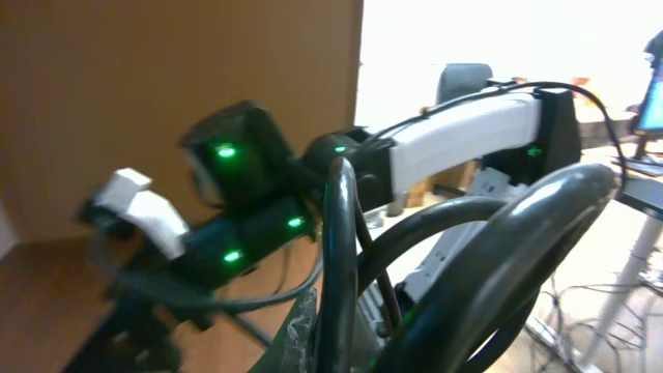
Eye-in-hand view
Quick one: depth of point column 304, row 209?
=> 11.5 in
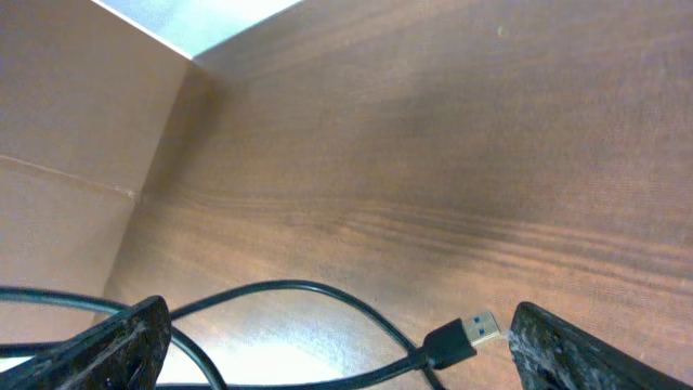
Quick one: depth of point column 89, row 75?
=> 33.2 in
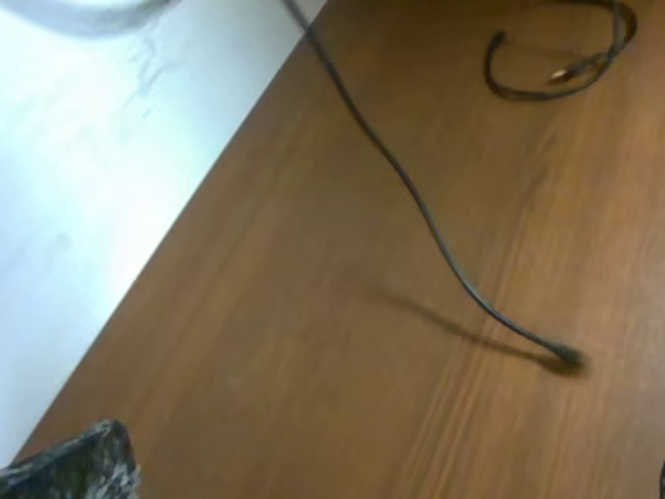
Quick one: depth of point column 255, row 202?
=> 26.4 in
